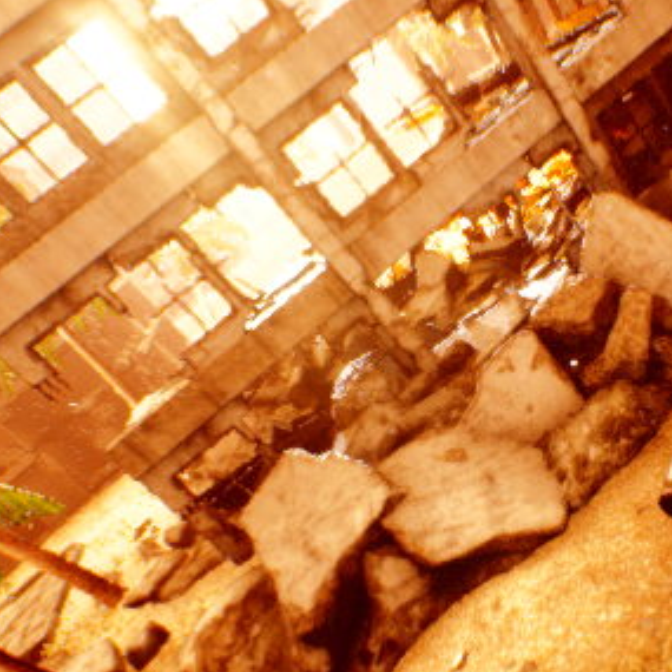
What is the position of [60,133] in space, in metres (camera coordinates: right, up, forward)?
(-22.69, 17.18, 73.84)

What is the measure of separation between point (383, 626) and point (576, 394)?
4478mm

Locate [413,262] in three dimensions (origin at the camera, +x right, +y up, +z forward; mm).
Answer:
(2193, 1886, 20178)

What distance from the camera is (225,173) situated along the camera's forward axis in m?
13.1

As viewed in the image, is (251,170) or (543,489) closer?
(543,489)

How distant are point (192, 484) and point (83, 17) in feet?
47.1

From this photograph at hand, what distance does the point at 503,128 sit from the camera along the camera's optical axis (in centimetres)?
1347

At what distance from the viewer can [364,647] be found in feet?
35.1

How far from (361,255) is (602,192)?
4839mm

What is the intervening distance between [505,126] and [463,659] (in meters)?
9.09

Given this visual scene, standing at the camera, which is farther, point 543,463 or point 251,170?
point 251,170

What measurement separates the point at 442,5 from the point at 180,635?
12890 millimetres

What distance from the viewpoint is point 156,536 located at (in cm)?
2165

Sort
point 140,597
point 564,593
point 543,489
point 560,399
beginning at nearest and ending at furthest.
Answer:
point 564,593
point 543,489
point 560,399
point 140,597

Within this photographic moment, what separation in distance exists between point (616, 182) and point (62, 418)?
31356 millimetres

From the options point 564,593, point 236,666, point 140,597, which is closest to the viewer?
point 564,593

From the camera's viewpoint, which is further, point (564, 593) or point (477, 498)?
point (477, 498)

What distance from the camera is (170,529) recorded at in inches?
775

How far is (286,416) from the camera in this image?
62.7ft

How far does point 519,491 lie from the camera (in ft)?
34.4

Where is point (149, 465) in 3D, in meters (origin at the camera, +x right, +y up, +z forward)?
(-2.95, -2.22, 13.45)

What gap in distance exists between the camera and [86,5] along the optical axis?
12.5 meters

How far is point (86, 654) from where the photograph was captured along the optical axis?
16718mm
